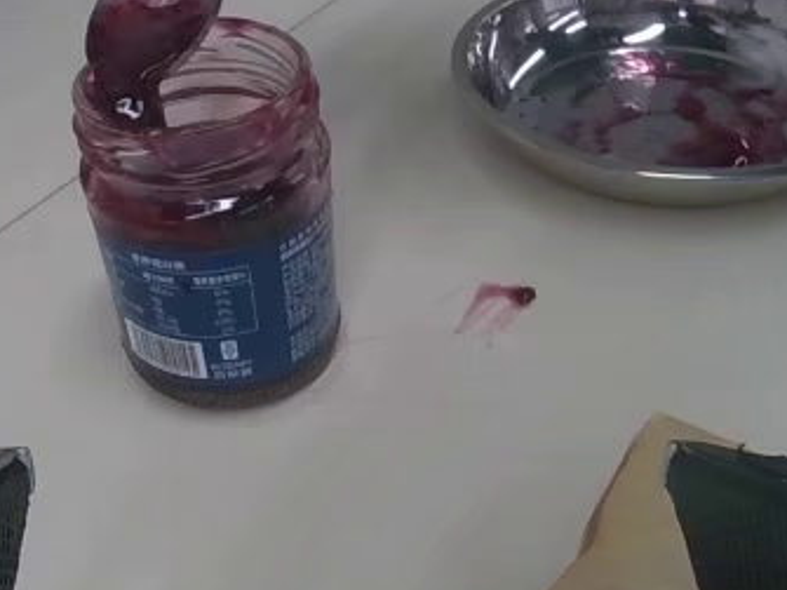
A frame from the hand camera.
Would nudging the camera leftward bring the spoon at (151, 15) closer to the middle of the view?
Yes
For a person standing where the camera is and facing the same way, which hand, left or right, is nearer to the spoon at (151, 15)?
Left
